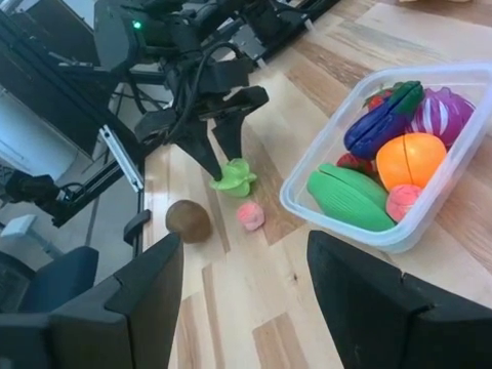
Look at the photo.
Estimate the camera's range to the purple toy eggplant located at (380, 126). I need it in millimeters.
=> Roughly 273 mm
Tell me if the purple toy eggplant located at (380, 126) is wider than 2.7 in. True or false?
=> False
